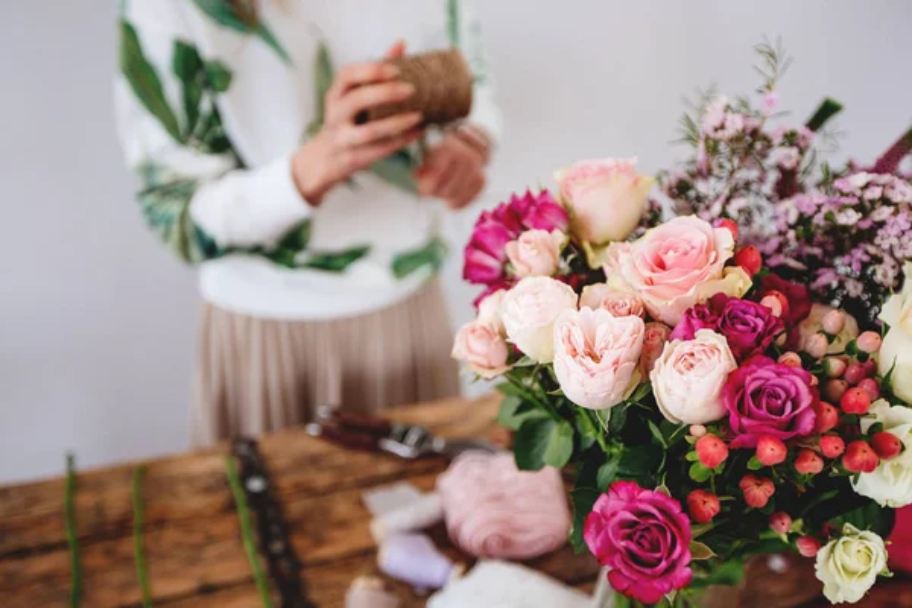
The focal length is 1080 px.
<question>Is the pink ball of yarn's width under 3.5 inches?</question>
<answer>No</answer>
<question>Not the length, the width: how wide is the pink rose at [675, 266] (inches)? Number only.</question>
<answer>2.9</answer>
<question>Taking depth into account, what's the distance between the pink ball of yarn at [503, 506] and the pink rose at [675, 266] (inches)? Number only.</question>
<answer>13.1</answer>
<question>I need the length of the scissors. I need it in inches. Number only.</question>
<answer>7.2</answer>
